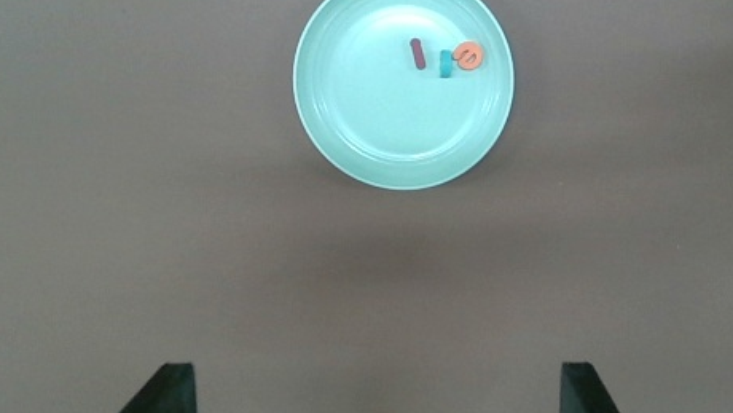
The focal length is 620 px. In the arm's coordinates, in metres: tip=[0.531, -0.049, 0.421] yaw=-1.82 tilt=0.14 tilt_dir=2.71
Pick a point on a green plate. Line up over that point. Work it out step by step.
Green plate: pixel (402, 126)
Spot straight below the gripper: (419, 108)
Offset right in the image ≈ -0.015 m
Offset up in the image ≈ -0.016 m
Image right, in the arm's axes = (cos(yaw), sin(yaw)) = (cos(-1.82), sin(-1.82)) = (-0.247, -0.969)
Image up, in the arm's axes = (-sin(yaw), cos(yaw)) = (0.969, -0.247)
Move = offset right × image right + offset up × image up = -0.015 × (-0.247, -0.969) + (-0.016) × (0.969, -0.247) = (-0.012, 0.018) m
Goal = tip + move = (0.531, -0.049) + (-0.012, 0.018) = (0.519, -0.031) m
Length of the move = √((-0.012)² + 0.018²) = 0.022 m
Lined up before the move (within 0.02 m)? 0.022 ≥ 0.02, so no
